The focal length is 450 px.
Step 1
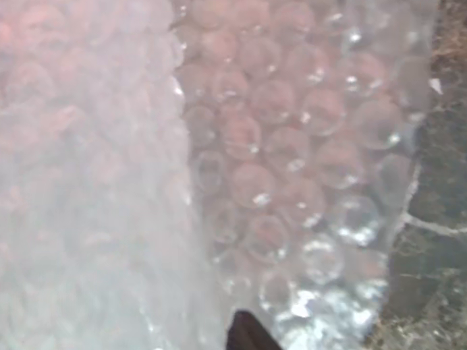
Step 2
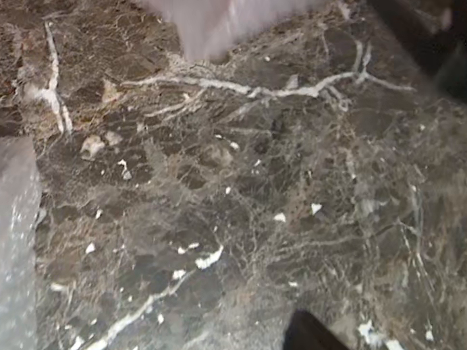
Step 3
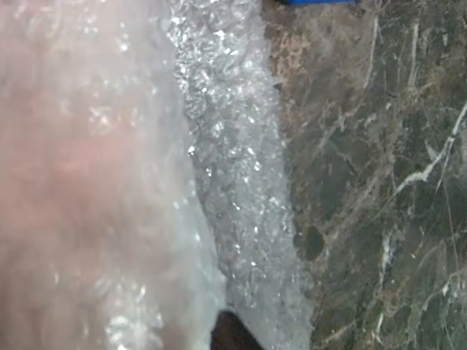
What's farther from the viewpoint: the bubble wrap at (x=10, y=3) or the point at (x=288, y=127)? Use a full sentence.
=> Measured from the camera, the farther of the bubble wrap at (x=10, y=3) and the point at (x=288, y=127) is the point at (x=288, y=127).
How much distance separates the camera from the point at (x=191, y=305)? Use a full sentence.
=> Seen from the camera, the point at (x=191, y=305) lies at a depth of 108mm.
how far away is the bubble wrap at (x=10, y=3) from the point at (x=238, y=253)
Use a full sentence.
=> The vector from the point at (x=238, y=253) to the bubble wrap at (x=10, y=3) has a length of 160mm.
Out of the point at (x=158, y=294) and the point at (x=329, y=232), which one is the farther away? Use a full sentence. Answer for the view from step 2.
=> Of the point at (x=158, y=294) and the point at (x=329, y=232), the more distant from the viewpoint is the point at (x=329, y=232).
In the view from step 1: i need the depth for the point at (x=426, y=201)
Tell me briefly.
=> The scene depth at the point at (x=426, y=201) is 253mm.
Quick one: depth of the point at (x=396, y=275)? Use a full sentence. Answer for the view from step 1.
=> The photo places the point at (x=396, y=275) at a depth of 250mm.
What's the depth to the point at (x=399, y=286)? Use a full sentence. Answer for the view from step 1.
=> The distance from the camera to the point at (x=399, y=286) is 252mm.
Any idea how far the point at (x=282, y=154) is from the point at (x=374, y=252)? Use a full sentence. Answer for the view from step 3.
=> A straight line from the point at (x=282, y=154) to the point at (x=374, y=252) would be 110mm long.
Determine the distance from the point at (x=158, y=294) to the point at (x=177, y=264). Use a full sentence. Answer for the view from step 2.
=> The direct distance between the point at (x=158, y=294) and the point at (x=177, y=264) works out to 21mm.
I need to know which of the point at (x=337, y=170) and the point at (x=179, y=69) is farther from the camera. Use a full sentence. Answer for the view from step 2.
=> Checking the point at (x=337, y=170) against the point at (x=179, y=69), the farther from the camera turns out to be the point at (x=337, y=170).
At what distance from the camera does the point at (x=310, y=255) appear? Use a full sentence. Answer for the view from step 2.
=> In camera coordinates, the point at (x=310, y=255) has a depth of 354mm.
